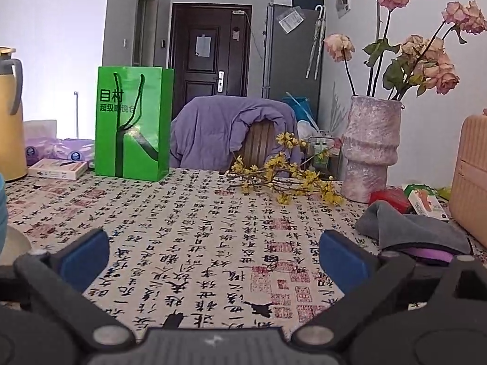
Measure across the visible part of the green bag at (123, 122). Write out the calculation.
Physical size ≈ 18.6 cm
Opposite edges: (96, 121), (170, 125)
Apparent size = sqrt((170 - 96)^2 + (125 - 121)^2) = 74 px
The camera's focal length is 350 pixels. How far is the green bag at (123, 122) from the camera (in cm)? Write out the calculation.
Depth = focal length * physical size / apparent size = 350 * 18.6 / 74 = 88.0 cm
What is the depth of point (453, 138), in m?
0.908
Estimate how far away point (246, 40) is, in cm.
493.0
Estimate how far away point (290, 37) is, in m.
3.174
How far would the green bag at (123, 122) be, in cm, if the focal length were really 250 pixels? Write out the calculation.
Depth = focal length * physical size / apparent size = 250 * 18.6 / 74 = 62.8 cm
